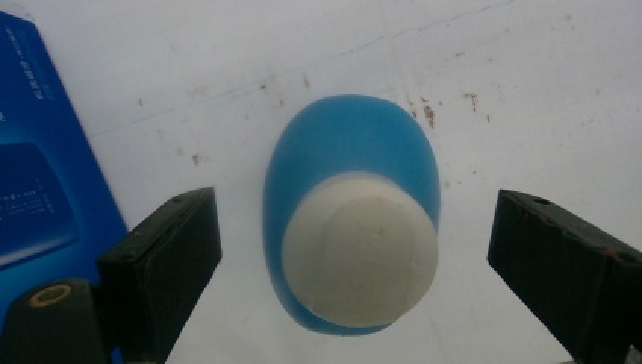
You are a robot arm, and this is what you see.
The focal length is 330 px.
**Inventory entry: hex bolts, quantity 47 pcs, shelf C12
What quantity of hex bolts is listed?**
47 pcs

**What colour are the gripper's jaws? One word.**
Black

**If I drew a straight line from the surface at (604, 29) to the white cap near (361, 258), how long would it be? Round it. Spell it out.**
Thirty centimetres

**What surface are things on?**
A marked white surface

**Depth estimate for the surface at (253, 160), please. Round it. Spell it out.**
Twenty-six centimetres

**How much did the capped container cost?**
Can't tell from the photo

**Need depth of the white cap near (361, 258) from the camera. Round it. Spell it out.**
Six centimetres

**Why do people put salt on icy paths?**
Salt lowers the freezing point of water, which helps the ice melt.

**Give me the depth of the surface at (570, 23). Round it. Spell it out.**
Twenty-four centimetres

